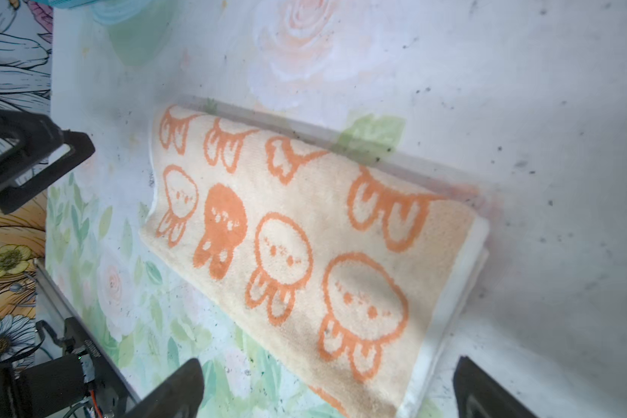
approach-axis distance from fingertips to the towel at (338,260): 2.1 inches
